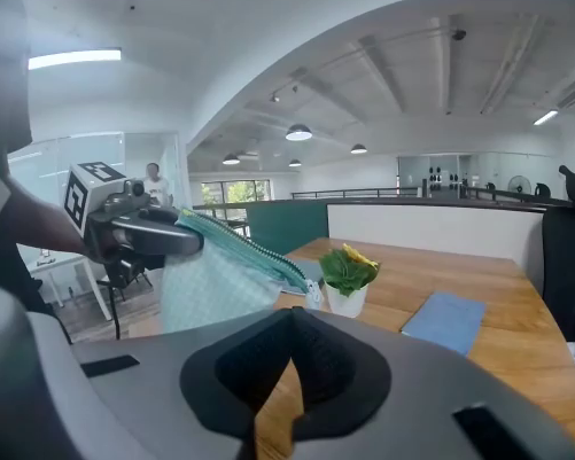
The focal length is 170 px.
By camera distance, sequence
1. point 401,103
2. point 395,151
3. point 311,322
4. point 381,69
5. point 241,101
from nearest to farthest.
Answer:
point 311,322 < point 241,101 < point 381,69 < point 401,103 < point 395,151

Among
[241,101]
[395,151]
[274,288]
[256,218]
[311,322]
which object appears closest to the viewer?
[311,322]

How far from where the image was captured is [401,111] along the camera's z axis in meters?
3.503

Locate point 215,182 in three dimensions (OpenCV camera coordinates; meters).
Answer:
(-1.980, -1.268, 4.444)

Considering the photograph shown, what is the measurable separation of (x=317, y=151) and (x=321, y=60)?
3024mm

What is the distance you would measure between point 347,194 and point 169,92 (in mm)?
5239

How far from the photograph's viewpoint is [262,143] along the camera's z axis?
14.683ft

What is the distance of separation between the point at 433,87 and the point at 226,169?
550.1 cm

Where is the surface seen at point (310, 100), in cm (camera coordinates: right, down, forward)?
(46.8, -271.5, 307.2)

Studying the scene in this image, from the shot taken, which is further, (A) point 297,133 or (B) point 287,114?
(B) point 287,114

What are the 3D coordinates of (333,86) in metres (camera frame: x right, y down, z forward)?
(0.895, -2.831, 2.734)

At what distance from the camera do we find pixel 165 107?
2.071m

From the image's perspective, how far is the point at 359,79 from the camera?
8.277 feet

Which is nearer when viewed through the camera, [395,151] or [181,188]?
[181,188]

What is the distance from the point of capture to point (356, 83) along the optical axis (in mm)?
2622

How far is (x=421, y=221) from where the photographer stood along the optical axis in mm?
660

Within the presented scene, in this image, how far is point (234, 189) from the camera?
4794mm

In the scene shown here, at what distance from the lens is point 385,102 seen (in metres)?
3.208

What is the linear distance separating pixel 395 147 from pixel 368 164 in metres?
0.950

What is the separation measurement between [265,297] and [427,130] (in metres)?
5.824

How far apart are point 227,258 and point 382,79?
4237mm

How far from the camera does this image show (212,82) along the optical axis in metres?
1.748

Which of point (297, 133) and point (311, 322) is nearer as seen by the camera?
point (311, 322)
